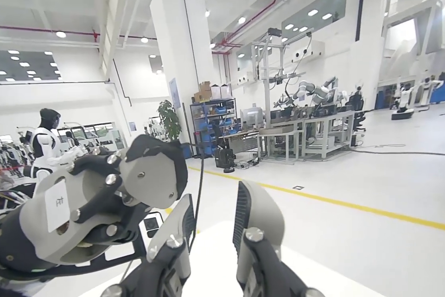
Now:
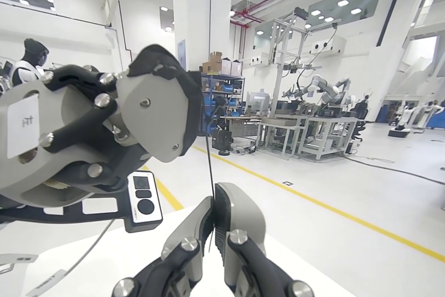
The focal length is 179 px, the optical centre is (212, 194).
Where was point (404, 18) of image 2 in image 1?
[375, 11]
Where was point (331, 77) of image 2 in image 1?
[317, 79]
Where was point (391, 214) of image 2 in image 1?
[416, 199]
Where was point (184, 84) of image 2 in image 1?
[168, 153]
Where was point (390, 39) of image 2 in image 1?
[367, 32]
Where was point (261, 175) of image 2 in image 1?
[269, 184]
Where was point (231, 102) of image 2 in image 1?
[227, 122]
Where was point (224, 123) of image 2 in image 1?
[224, 143]
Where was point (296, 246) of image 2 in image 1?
[320, 251]
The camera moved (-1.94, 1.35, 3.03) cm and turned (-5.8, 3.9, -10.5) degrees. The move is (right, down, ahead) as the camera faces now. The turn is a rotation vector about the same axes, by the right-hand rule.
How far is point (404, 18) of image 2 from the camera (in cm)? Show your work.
Same point in image 1: (375, 11)
Lens distortion: too large to triangulate
Estimated depth ~ 522.1 cm
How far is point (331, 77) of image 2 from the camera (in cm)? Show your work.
Same point in image 1: (317, 79)
Lens distortion: small
With the camera's turn undone = (317, 79) rotated by (5.8, -3.9, 10.5) degrees = (329, 79)
Parallax in x = 329 - 331 = -2 px, too small to triangulate
Estimated depth ~ 665.9 cm
